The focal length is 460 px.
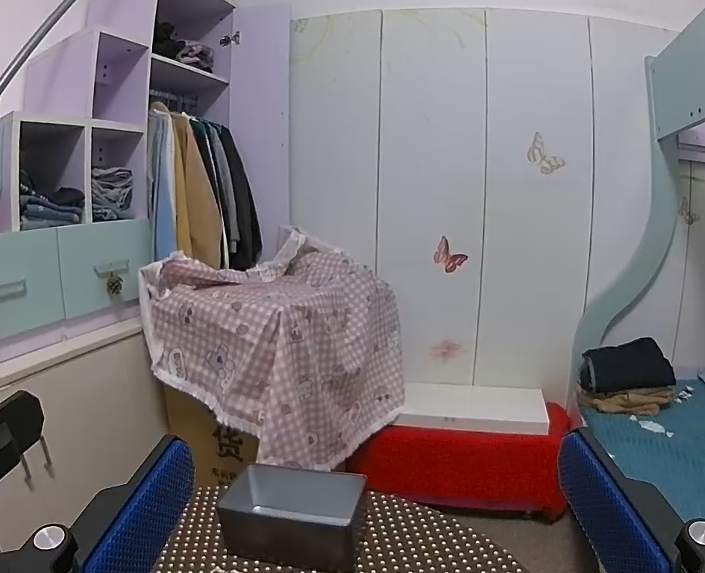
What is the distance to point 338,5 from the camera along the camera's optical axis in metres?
1.68

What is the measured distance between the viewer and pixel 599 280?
1.53 meters

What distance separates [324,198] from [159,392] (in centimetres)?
96.6

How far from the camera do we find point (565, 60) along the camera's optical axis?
1443mm

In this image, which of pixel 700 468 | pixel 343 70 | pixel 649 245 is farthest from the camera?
pixel 343 70

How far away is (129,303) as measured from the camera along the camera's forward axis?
1.28 meters

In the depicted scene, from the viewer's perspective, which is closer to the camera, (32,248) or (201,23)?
(32,248)

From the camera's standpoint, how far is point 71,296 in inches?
42.19

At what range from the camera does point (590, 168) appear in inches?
58.37

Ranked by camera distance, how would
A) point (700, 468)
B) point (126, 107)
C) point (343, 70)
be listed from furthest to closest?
point (343, 70), point (126, 107), point (700, 468)

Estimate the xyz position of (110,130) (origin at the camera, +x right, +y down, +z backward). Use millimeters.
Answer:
(-724, -476, -1195)

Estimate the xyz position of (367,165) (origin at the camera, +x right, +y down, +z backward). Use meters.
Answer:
(0.055, -0.466, -1.733)

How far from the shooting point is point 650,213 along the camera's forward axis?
56.18 inches

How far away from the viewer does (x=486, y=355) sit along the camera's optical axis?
1.71 m

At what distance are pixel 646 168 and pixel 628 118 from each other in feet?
0.64

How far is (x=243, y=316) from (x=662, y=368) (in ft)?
4.30

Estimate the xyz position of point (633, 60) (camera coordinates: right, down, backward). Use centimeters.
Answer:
(104.2, -87.4, -135.1)

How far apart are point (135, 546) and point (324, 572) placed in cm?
40.7

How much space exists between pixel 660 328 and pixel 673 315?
0.237 ft

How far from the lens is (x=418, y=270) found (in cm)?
174.0

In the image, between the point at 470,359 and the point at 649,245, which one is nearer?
the point at 649,245

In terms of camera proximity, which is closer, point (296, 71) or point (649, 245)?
point (649, 245)

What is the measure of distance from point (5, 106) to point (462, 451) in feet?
6.31
